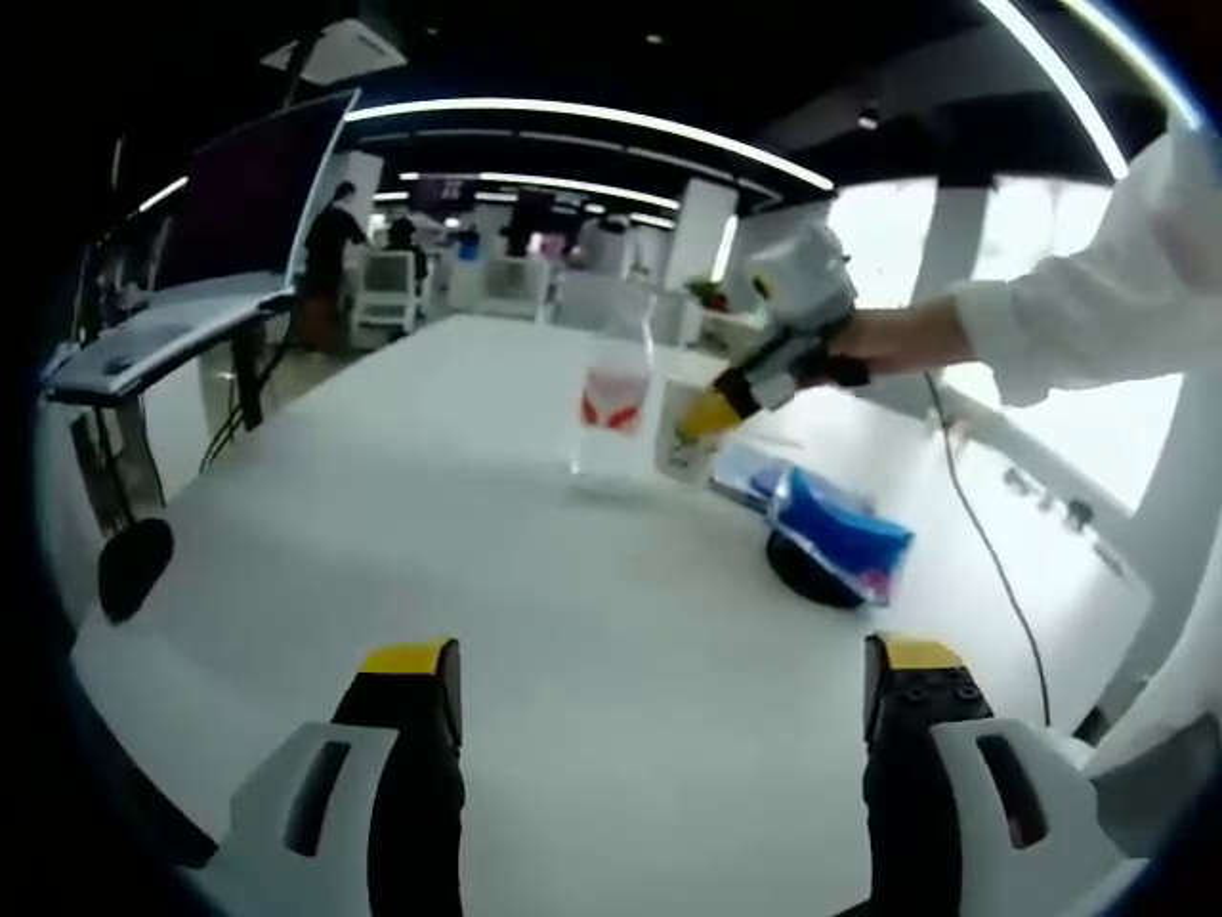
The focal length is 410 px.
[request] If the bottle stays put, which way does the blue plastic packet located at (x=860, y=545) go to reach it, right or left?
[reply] left
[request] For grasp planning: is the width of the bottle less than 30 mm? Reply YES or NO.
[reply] NO
